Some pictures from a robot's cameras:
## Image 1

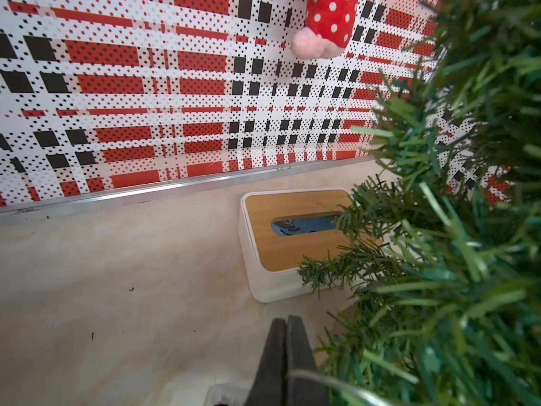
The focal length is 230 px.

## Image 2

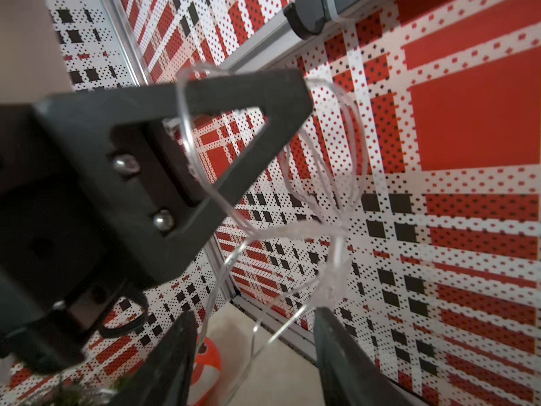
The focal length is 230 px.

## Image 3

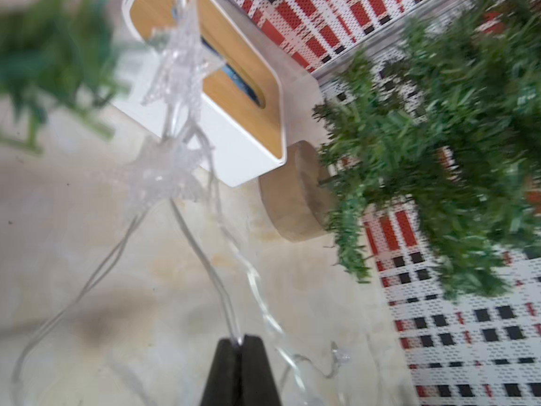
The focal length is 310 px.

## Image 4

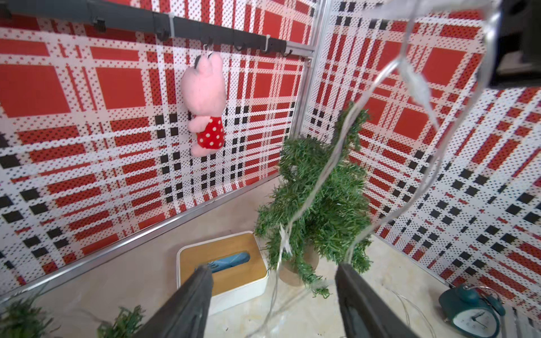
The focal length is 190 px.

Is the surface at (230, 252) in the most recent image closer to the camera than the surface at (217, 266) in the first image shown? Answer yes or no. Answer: no
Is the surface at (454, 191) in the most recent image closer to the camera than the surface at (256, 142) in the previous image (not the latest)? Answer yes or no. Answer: no
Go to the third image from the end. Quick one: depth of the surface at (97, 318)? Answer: around 6.8 cm
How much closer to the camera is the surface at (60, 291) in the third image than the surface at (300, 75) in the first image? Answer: 25.7 cm
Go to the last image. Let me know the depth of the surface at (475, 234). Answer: around 51.4 cm
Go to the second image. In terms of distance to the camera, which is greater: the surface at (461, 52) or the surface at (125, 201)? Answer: the surface at (461, 52)
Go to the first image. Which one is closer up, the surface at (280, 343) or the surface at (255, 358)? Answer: the surface at (280, 343)
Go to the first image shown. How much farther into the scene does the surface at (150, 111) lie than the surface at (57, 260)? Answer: around 7.3 cm
